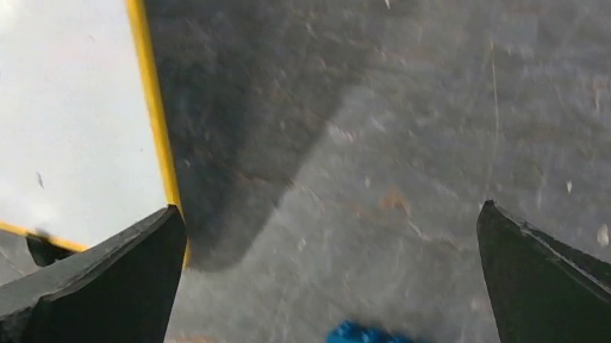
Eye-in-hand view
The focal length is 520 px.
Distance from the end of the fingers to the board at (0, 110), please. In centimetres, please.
~25.7 centimeters
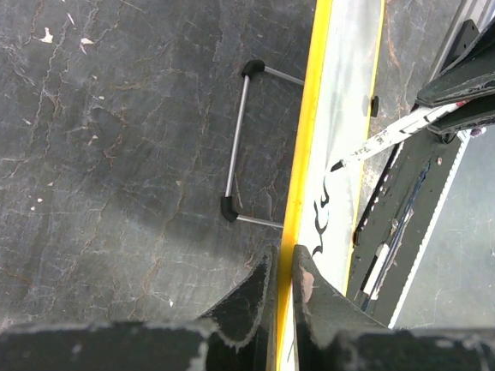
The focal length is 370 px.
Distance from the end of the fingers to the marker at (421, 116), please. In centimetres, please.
~9.6 centimeters
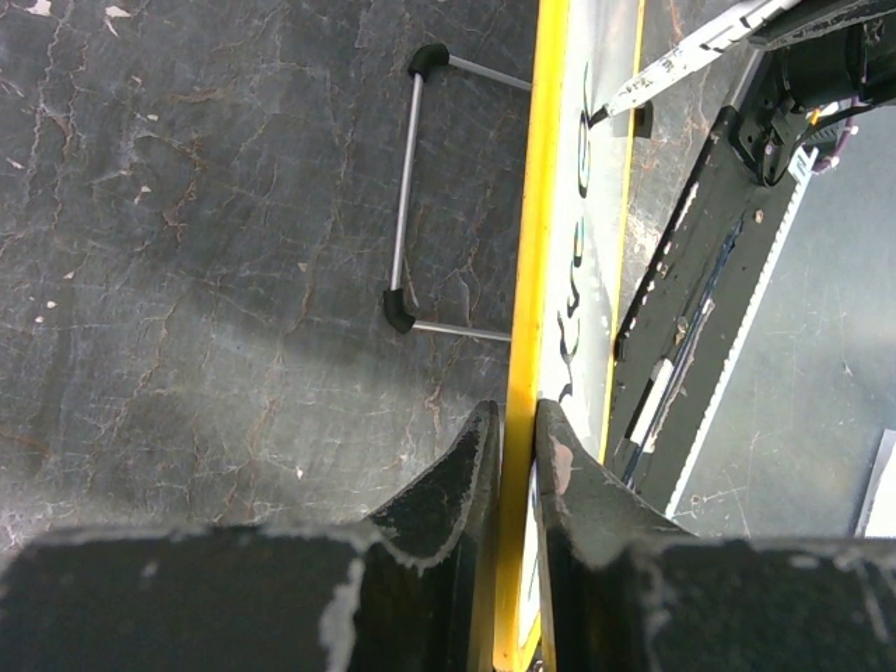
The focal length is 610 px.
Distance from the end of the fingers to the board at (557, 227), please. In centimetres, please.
~4.6 centimeters
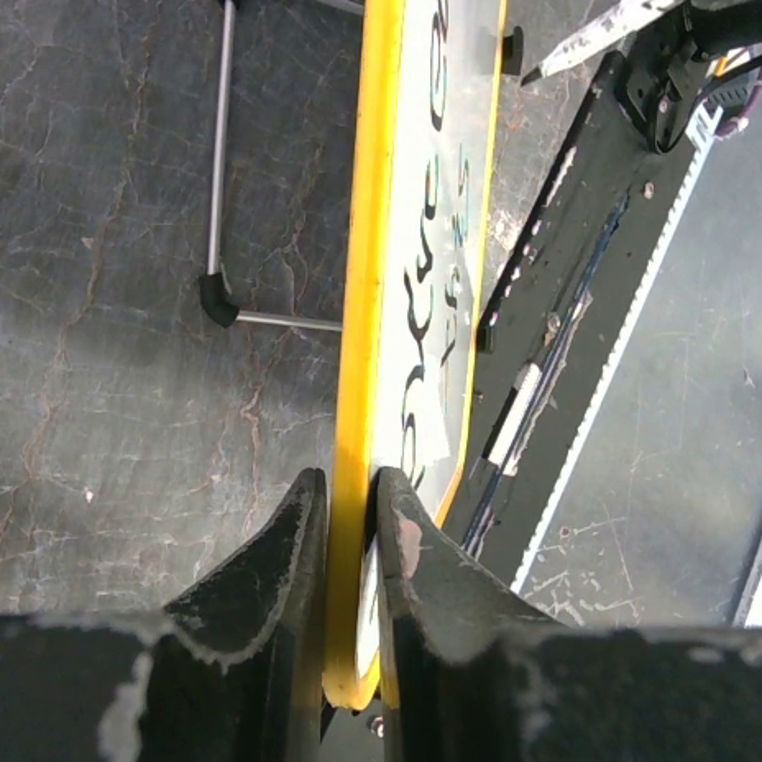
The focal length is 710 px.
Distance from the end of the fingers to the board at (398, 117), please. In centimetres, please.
~7.2 centimeters
